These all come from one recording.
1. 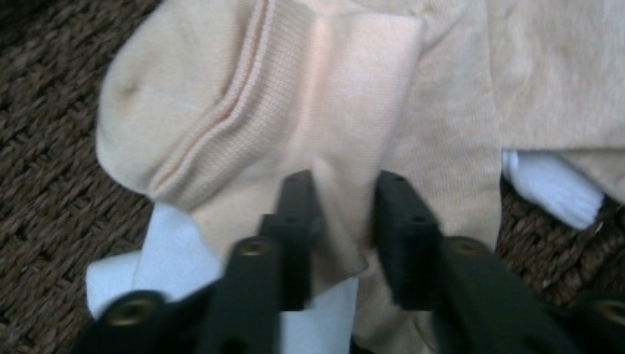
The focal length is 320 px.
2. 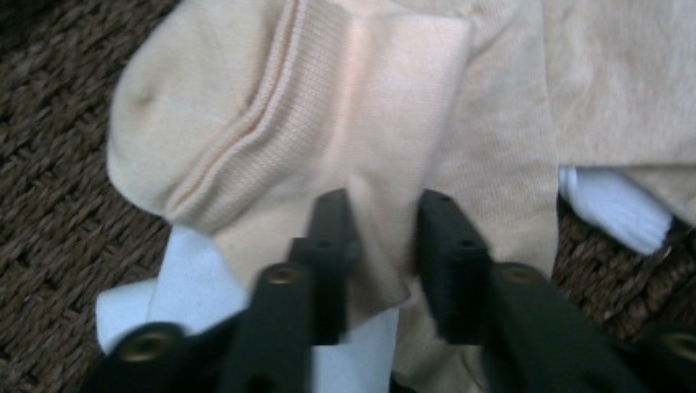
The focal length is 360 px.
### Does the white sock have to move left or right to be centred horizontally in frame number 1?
Left.

